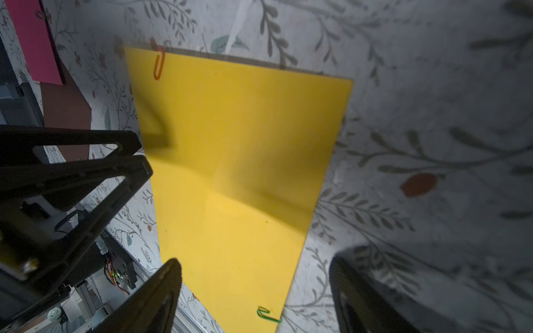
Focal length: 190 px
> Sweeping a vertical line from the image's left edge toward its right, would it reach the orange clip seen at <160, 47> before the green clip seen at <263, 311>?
Yes
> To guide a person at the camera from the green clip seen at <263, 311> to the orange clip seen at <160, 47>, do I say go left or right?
Left
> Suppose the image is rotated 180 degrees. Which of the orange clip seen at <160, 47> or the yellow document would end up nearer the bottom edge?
The orange clip
